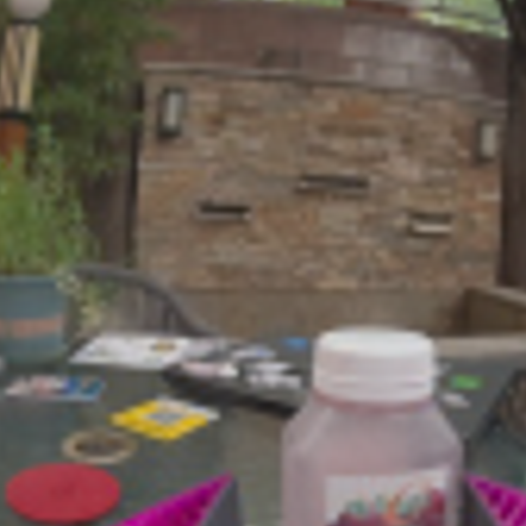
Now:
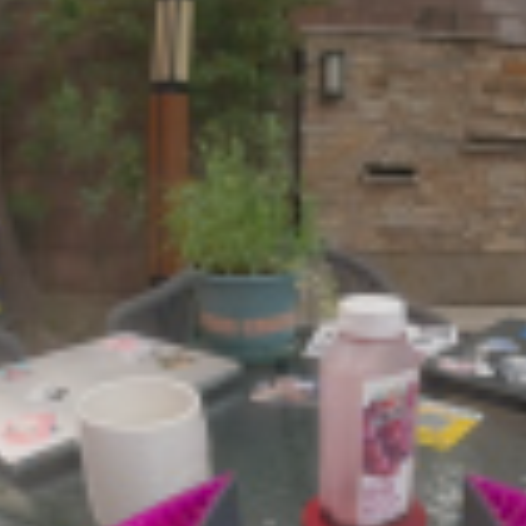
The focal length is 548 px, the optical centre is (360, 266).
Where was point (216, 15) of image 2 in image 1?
[62, 46]
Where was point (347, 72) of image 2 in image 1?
[185, 109]
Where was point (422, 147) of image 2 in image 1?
[255, 185]
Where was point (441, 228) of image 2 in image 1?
[273, 267]
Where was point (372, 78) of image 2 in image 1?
[209, 115]
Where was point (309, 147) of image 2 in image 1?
[145, 184]
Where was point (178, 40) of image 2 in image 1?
[23, 69]
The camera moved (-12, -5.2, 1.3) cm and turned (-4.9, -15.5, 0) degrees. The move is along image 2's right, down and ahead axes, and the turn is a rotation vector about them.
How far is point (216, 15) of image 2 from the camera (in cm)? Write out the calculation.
Same point in image 1: (62, 46)
Lens distortion: too large to triangulate
Depth by eye ≈ 262.7 cm
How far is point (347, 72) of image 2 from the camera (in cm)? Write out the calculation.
Same point in image 1: (185, 109)
Lens distortion: too large to triangulate
Depth by eye ≈ 326.2 cm
